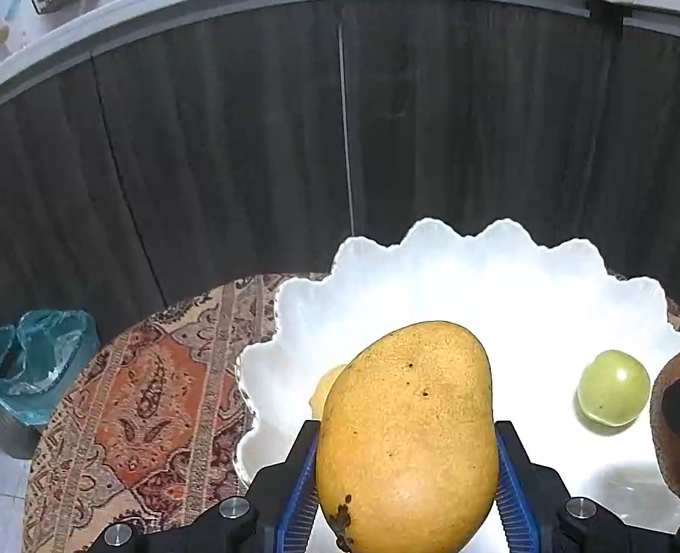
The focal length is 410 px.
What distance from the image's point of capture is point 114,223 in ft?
2.288

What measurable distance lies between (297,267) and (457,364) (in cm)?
68.2

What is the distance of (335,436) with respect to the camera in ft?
0.304

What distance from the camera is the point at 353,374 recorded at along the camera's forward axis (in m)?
0.107

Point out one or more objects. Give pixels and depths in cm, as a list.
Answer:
- yellow mango (409, 447): 8.3 cm
- patterned cloth (158, 380): 30.0 cm
- small green fruit (614, 388): 19.1 cm

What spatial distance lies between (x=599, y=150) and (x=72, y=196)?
3.183 ft

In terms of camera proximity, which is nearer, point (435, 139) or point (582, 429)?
point (582, 429)

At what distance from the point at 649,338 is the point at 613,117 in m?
0.519

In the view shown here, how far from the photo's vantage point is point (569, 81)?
56.1cm

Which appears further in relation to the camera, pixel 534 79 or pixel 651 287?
pixel 534 79

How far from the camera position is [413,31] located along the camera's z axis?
1.748ft

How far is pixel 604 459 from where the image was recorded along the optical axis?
0.196m

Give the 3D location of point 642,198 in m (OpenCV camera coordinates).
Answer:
(0.458, -0.138, 0.504)

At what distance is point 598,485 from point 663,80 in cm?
55.6

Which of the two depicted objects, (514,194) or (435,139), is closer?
(435,139)

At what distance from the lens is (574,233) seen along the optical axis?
29.03 inches

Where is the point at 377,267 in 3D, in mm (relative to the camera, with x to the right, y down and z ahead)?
(27, -6, 302)

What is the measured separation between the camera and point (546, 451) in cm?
21.0
